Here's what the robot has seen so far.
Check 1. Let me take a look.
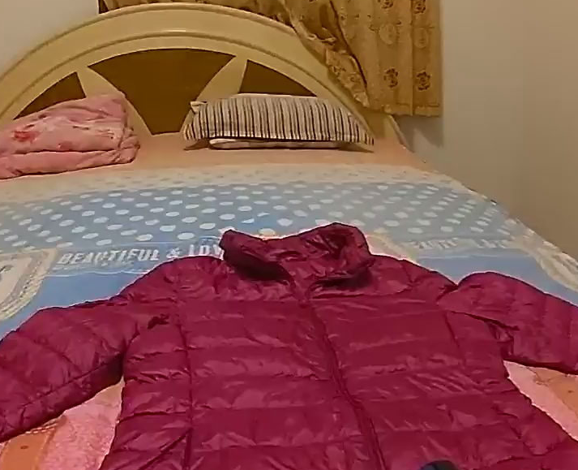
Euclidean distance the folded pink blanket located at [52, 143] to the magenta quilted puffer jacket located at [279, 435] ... 1.4 m
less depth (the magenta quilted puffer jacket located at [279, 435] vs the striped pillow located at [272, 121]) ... the magenta quilted puffer jacket
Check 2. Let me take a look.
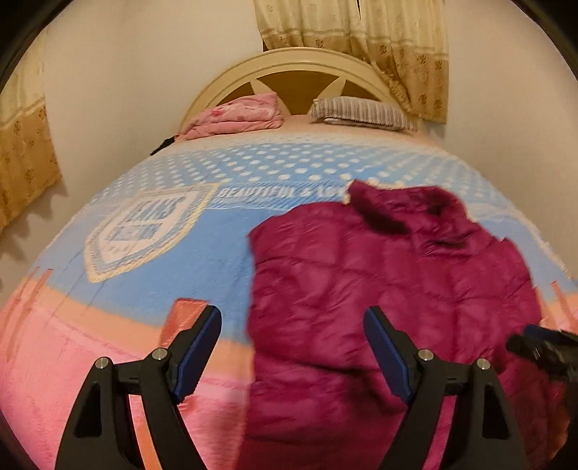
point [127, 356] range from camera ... 0.2 m
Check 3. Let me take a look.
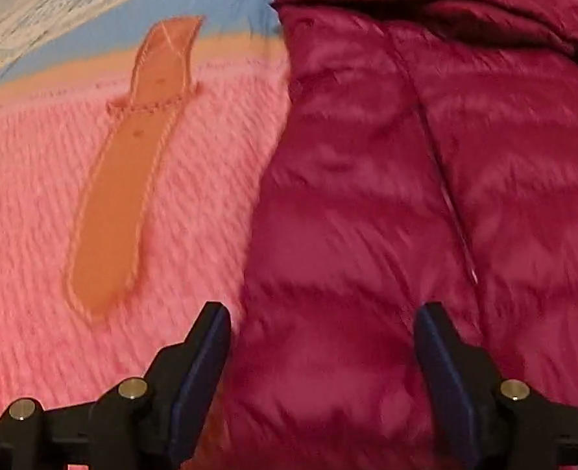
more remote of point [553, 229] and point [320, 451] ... point [553, 229]
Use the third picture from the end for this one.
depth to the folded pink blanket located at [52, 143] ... 1.4 m
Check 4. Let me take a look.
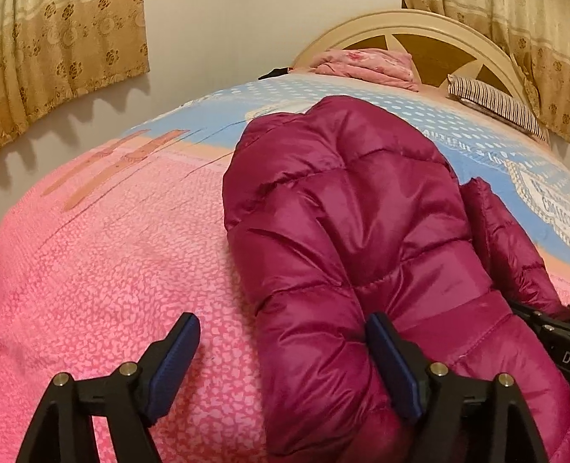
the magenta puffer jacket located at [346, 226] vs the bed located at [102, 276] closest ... the magenta puffer jacket
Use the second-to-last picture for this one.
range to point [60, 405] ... 0.1 m
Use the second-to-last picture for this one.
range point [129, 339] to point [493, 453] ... 0.1 m
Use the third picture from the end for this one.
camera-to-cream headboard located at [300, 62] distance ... 1.1 m
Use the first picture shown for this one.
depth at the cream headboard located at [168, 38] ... 1.8 m
